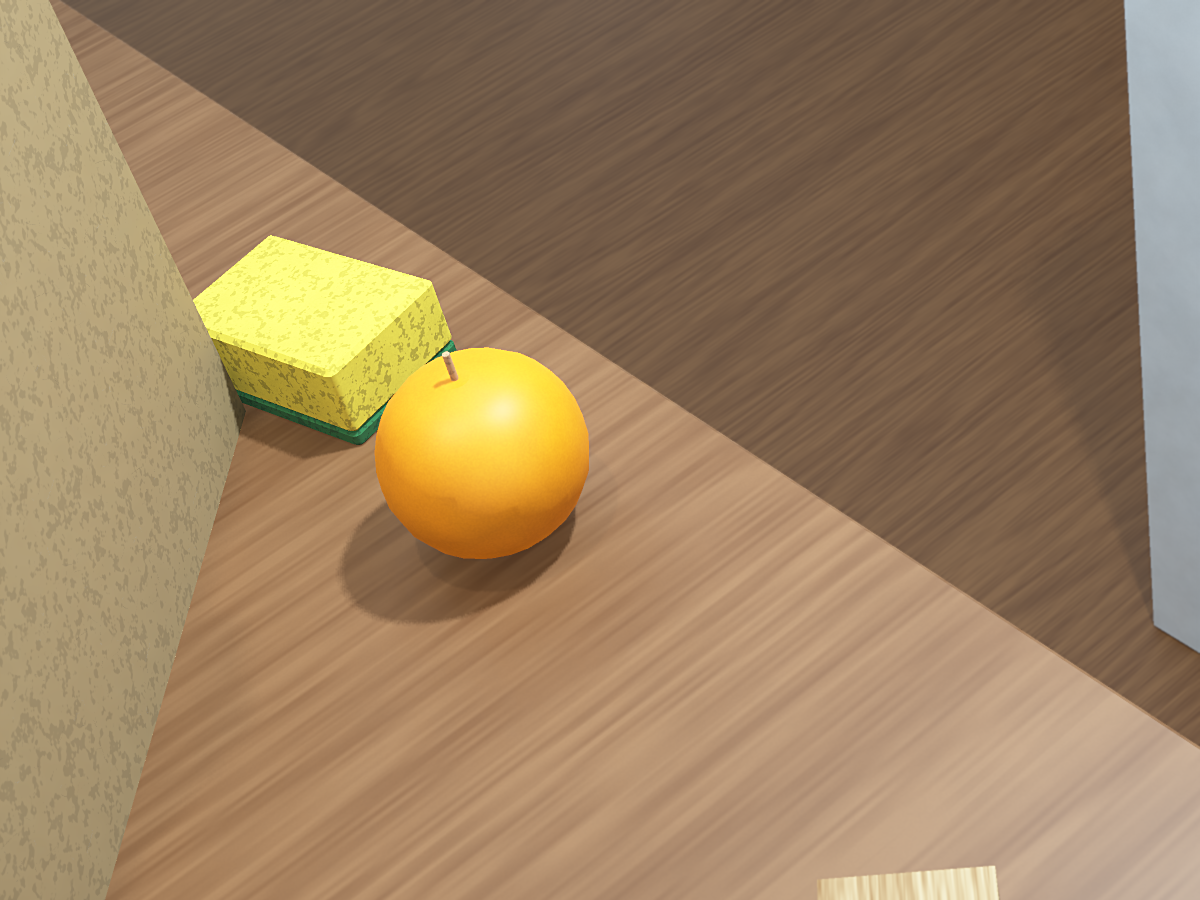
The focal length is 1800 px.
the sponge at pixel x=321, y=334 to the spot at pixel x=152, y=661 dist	5.5 inches
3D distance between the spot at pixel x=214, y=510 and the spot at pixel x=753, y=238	59.9 inches
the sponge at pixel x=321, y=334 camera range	25.7 inches
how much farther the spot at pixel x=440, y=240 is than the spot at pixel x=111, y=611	67.1 inches
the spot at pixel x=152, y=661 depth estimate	22.9 inches
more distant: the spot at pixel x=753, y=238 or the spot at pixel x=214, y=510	the spot at pixel x=753, y=238
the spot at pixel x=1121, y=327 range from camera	72.7 inches
